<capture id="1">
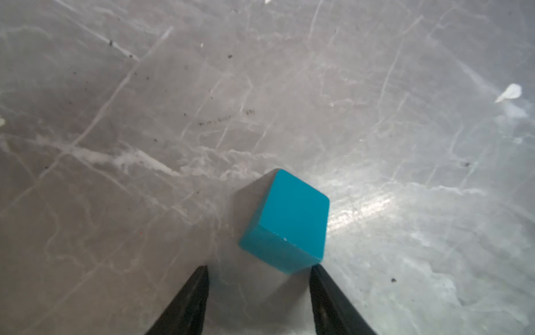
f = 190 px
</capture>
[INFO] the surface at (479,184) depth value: 10.4 cm
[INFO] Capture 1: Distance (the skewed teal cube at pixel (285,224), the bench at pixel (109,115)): 9.3 cm
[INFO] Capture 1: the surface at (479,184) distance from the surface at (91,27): 20.2 cm
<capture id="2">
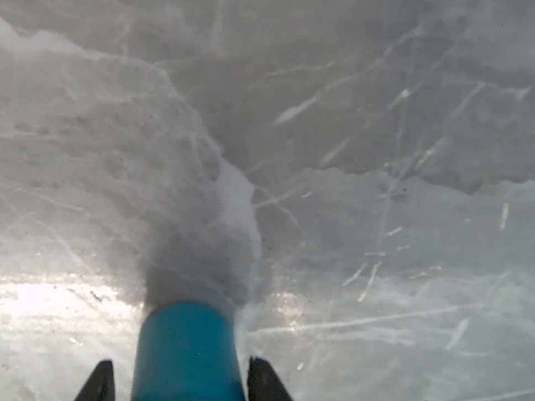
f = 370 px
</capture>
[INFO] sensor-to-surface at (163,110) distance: 9.1 cm
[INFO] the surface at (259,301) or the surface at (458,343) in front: the surface at (259,301)
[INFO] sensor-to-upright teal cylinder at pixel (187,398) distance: 8.6 cm
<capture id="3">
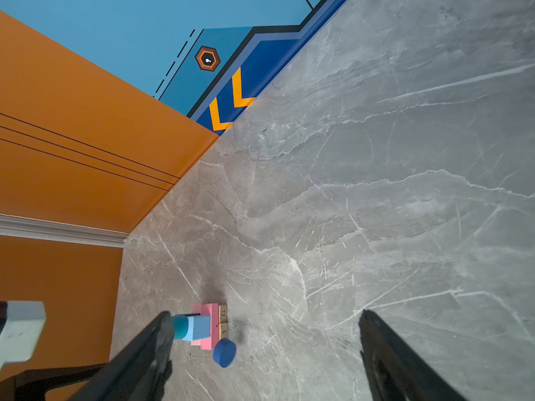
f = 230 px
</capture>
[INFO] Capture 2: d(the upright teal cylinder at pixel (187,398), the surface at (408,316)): 7.5 cm
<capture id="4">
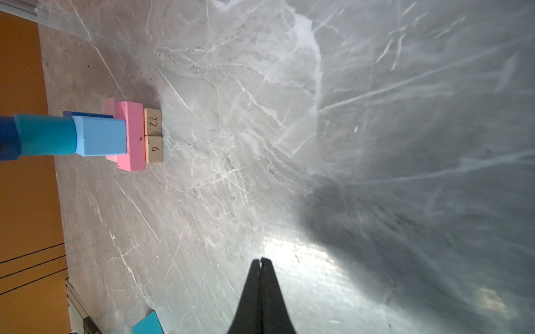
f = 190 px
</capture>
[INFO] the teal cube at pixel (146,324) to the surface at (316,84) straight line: 31.0 cm
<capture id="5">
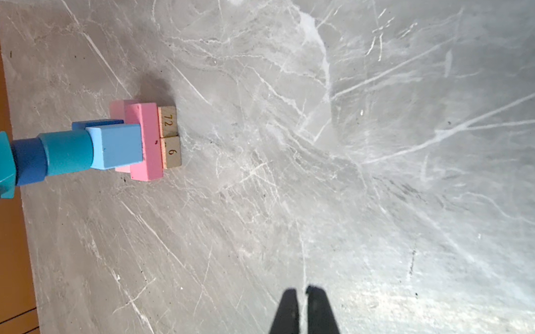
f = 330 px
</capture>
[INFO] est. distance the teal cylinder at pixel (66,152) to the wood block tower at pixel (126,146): 3.8 cm
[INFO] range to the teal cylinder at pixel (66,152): 26.1 cm
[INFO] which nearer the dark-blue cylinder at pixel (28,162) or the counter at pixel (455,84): the counter
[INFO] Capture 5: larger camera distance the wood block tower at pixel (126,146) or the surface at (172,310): the surface at (172,310)
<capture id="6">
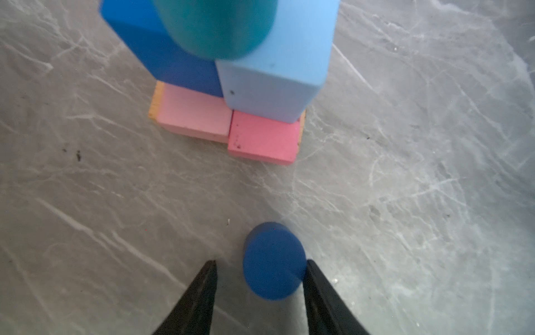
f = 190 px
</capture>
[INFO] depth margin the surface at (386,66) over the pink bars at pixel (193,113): 4.3 cm
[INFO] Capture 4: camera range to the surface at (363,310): 9.7 cm
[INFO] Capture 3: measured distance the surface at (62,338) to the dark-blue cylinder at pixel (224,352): 64.0 cm
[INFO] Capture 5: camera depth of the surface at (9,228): 70.8 cm
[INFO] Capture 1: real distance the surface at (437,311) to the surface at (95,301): 17.8 cm
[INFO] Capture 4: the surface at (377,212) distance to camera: 9.0 cm
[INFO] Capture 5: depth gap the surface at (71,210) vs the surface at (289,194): 29.6 cm
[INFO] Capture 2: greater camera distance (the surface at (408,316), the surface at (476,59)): the surface at (408,316)
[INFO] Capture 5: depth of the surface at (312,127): 20.0 cm
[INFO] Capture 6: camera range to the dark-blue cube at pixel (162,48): 5.3 cm
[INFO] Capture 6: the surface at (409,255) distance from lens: 10.8 cm
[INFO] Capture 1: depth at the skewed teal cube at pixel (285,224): 8.0 cm
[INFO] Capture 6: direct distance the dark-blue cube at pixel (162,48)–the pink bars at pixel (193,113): 2.5 cm
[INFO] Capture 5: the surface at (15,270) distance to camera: 72.3 cm
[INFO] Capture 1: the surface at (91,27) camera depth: 8.5 cm
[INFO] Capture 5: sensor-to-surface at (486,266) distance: 14.7 cm
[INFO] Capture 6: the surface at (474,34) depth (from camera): 12.6 cm
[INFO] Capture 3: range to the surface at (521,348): 16.6 cm
